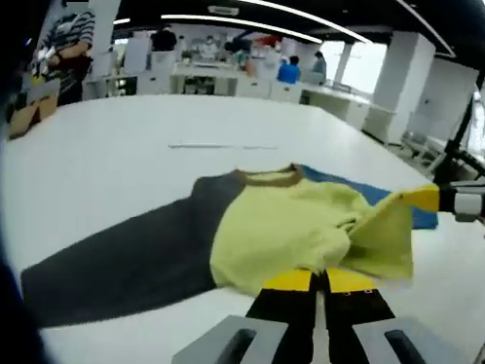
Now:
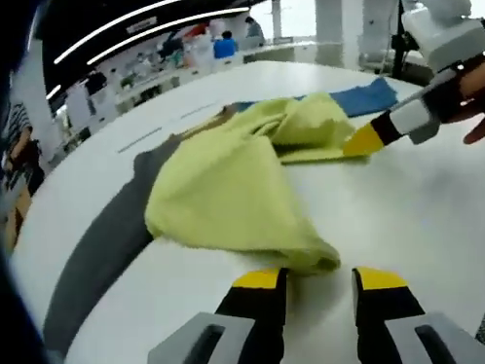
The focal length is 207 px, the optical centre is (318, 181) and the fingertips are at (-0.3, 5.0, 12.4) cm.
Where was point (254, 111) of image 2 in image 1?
[324, 189]
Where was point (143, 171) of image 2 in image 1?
[204, 198]
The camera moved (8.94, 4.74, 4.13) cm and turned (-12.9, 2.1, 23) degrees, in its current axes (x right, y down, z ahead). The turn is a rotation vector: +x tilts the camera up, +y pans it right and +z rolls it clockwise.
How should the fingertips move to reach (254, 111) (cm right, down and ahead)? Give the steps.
In image 1: (324, 189)
Lens distortion: too large to triangulate
Depth ≈ 31.1 cm
Right of the camera ≈ -10.3 cm
Down from the camera ≈ -11.3 cm
From the fingertips = (right, down, depth) - fingertips = (-10.3, -11.3, 31.1) - (-0.3, 5.0, 12.4) = (-10.0, -16.3, 18.7) cm
Between the fingers? no
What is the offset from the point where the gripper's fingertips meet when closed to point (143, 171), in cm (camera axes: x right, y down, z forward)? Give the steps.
In image 1: (204, 198)
Lens distortion: too large to triangulate
Depth ≈ 20.6 cm
Right of the camera ≈ -23.7 cm
Down from the camera ≈ -1.3 cm
From the fingertips = (right, down, depth) - fingertips = (-23.7, -1.3, 20.6) - (-0.3, 5.0, 12.4) = (-23.4, -6.3, 8.2) cm
Between the fingers? no
